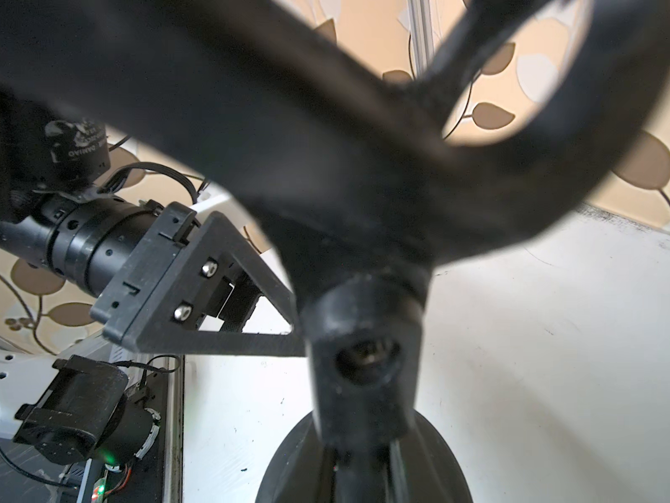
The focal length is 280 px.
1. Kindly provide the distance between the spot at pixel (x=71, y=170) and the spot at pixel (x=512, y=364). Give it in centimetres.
It comes to 43.1 cm.
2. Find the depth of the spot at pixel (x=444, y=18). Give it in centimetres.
The depth is 54.3 cm.
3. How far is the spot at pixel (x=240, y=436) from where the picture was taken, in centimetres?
It's roughly 38.0 cm from the lens.
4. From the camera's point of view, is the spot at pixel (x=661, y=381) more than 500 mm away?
no
